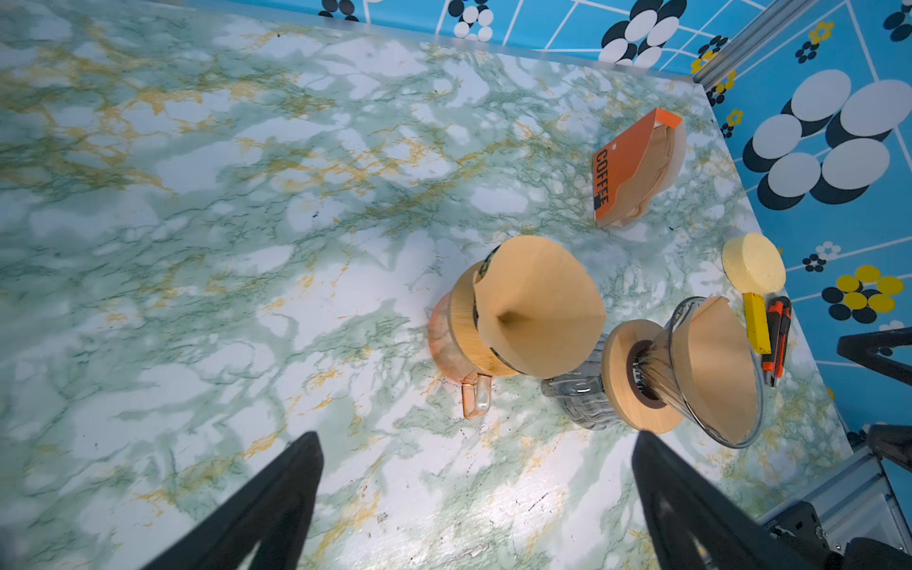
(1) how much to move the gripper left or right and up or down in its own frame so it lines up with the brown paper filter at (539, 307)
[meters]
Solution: The sideways and vertical offset from the gripper's axis to the brown paper filter at (539, 307) is 0.058 meters to the right and 0.066 meters down.
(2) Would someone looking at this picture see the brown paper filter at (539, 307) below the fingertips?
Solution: No.
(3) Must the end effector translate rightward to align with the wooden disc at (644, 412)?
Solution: Yes.
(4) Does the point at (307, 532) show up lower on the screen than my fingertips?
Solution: Yes.
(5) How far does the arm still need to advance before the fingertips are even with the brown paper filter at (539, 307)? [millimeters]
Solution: The brown paper filter at (539, 307) is 168 millimeters ahead.
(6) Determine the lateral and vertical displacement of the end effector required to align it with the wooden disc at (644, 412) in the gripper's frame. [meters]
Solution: Aligning the claw with the wooden disc at (644, 412) in gripper coordinates takes 0.159 meters to the right and 0.162 meters down.
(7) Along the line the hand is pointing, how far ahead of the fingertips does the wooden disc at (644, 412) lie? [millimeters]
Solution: 145 millimeters forward.
